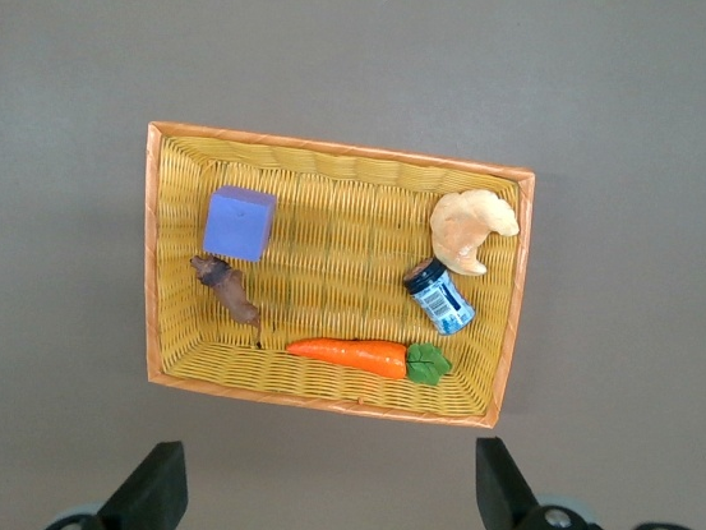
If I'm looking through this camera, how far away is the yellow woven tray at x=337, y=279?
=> That's 58.0 cm.
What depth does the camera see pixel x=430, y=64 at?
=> It's about 53.7 cm away.
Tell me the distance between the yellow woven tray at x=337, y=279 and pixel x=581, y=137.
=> 31.8 cm or so.
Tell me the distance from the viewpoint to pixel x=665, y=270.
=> Roughly 56.4 cm from the viewpoint.
